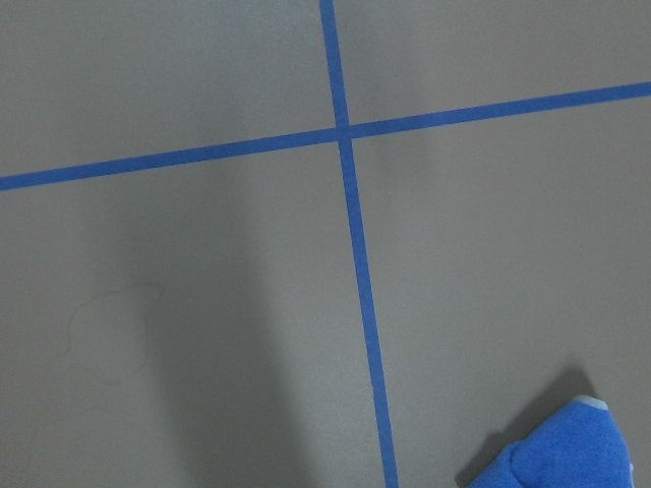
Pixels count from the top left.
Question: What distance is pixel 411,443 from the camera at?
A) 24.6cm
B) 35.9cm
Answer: B

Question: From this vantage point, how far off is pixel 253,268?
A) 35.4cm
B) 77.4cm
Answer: A

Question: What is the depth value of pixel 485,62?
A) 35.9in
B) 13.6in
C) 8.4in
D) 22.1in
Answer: B

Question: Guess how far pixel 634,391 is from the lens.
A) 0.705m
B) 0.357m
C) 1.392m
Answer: B

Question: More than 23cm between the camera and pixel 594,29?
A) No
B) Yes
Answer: B

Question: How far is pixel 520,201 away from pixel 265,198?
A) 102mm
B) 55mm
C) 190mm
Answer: C

